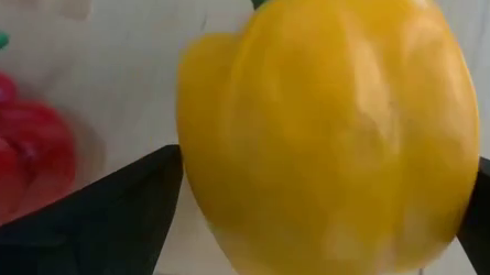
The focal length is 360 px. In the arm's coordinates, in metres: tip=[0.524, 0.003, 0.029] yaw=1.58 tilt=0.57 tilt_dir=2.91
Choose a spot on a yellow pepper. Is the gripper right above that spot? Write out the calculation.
Yellow pepper: at (329, 128)
Where the gripper would land: (316, 167)
Error right in the image: about -0.008 m, ignoring height (the point only appears right of the landing spot because of the viewpoint)
Error up in the image: about 0.006 m
Image right, in the arm's axes = (cos(yaw), sin(yaw)) = (cos(1.58), sin(1.58)) = (-0.009, 1.000)
Image up, in the arm's axes = (-sin(yaw), cos(yaw)) = (-1.000, -0.009)
Move = error right * image right + error up * image up = -0.008 * (-0.009, 1.000) + 0.006 * (-1.000, -0.009) = (-0.006, -0.008) m
Target = tip + move = (0.524, 0.003) + (-0.006, -0.008) = (0.518, -0.005) m
Distance to move = sqrt((-0.006)^2 + (-0.008)^2) = 0.010 m
Lined up (within 0.02 m)? 0.010 < 0.02, so yes
